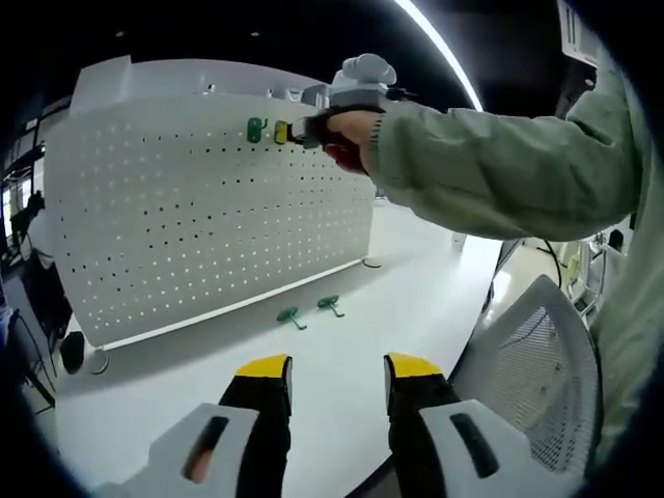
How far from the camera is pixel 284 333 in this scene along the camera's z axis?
334 millimetres

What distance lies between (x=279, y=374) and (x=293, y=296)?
0.36 metres

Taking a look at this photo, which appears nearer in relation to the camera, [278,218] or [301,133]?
[301,133]

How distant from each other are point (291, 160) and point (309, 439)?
16.43 inches

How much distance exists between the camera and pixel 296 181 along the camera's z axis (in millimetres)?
389

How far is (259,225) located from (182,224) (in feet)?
0.45

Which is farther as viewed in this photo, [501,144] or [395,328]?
[395,328]

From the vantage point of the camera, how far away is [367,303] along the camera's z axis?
0.43 meters

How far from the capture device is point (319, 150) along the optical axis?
39.9cm

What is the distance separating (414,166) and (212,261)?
32.1 centimetres

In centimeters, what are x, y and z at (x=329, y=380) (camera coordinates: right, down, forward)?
(-0.8, 16.7, 25.7)

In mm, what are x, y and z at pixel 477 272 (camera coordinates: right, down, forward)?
(457, 59, 599)

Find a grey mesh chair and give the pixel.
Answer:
(540, 363)

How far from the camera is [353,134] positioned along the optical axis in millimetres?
207

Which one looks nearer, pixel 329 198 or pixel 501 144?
pixel 501 144

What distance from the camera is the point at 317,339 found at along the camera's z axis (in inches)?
12.96

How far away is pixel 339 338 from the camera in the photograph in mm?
334

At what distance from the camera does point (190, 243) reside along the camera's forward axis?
284 mm

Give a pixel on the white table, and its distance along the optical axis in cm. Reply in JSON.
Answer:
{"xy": [415, 311], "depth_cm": 41.0}
